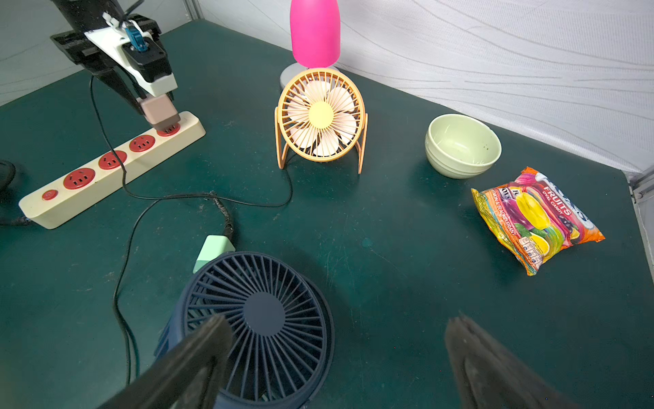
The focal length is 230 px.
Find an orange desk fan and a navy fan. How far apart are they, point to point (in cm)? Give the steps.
Orange desk fan: pixel (321, 113), depth ≈ 35.5 cm
Navy fan: pixel (263, 316), depth ≈ 19.3 cm
Gap in the image plane ≈ 22.0 cm
Depth gap = 35.5 - 19.3 = 16.2 cm
Straight-line distance = √(gap in the image plane² + depth gap²) = √(22.0² + 16.2²) = 27.3 cm
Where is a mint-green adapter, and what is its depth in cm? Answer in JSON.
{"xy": [212, 247], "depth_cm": 28.1}
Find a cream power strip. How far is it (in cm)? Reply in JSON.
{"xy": [106, 188], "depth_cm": 34.9}
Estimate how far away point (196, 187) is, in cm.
37.9
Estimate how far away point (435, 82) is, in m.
0.534
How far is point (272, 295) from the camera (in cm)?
21.1
